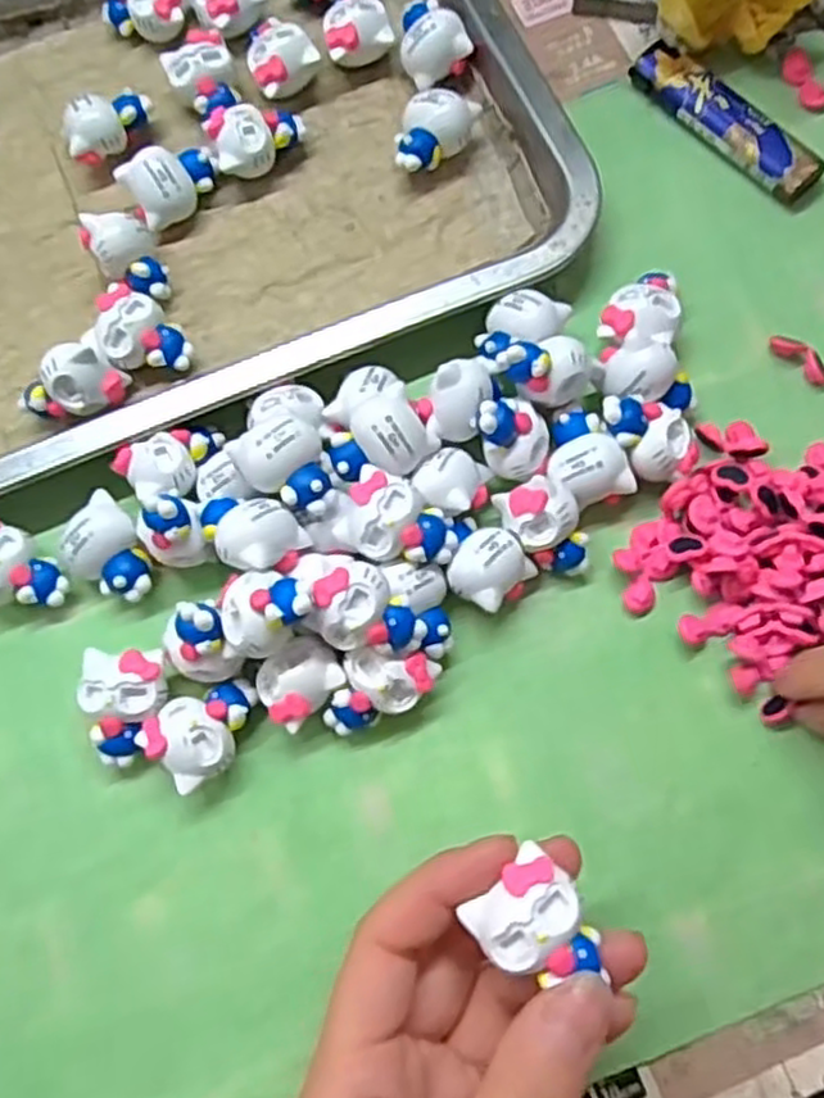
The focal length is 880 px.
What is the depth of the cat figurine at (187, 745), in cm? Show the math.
Opposite edges: (148, 761), (247, 682)
Physical size ≈ 3.8 cm
Size in pixels = sqrt((247 - 148)^2 + (761 - 682)^2) = 127 px
Depth = focal length * physical size / size in pixels = 880 * 3.8 / 127 = 26.3 cm
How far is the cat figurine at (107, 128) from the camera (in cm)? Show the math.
Opposite edges: (63, 121), (150, 121)
Physical size ≈ 3.3 cm
Size in pixels = 150 - 63 = 87 px
Depth = focal length * physical size / size in pixels = 880 * 3.3 / 87 = 33.4 cm
